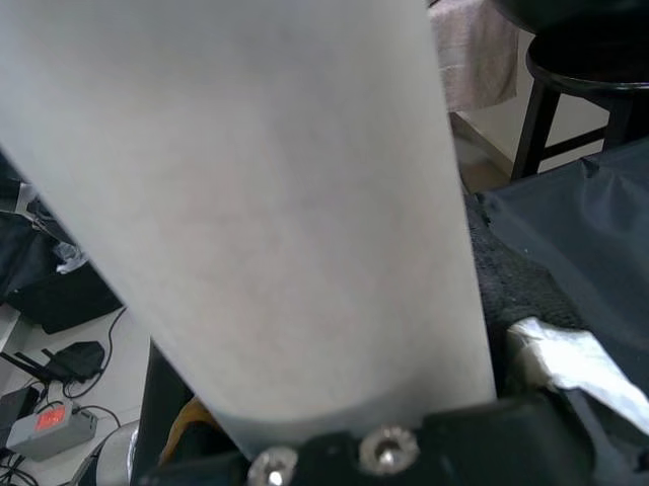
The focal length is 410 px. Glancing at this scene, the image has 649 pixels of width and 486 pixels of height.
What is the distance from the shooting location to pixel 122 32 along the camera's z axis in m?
0.042

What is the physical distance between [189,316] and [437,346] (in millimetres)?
39

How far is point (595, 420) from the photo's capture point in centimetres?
6.2

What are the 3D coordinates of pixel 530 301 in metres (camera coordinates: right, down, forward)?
(0.035, 0.011, 0.069)

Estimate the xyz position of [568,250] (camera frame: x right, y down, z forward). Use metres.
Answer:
(0.193, 0.010, 0.325)

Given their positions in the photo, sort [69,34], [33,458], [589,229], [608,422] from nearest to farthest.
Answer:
[69,34], [608,422], [589,229], [33,458]

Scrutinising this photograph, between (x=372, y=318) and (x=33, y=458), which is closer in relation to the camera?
(x=372, y=318)

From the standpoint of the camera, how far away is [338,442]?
62 mm

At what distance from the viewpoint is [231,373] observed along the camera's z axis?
0.067 meters

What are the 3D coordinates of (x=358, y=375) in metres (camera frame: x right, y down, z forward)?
(0.005, 0.022, 0.065)

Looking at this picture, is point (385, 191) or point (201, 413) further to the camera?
point (201, 413)

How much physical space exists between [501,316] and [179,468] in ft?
0.197

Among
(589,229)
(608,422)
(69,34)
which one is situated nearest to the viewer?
(69,34)

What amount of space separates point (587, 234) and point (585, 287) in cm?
6.1

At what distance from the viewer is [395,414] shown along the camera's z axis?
0.070 metres

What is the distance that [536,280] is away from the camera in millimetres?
71

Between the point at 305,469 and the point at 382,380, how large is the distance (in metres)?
0.018

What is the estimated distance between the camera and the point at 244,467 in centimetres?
6.8

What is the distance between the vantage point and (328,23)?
0.147 ft

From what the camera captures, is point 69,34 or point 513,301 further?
point 513,301

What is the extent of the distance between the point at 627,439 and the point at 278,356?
0.173 feet

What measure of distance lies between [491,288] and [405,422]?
0.091ft

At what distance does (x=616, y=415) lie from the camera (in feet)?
0.205
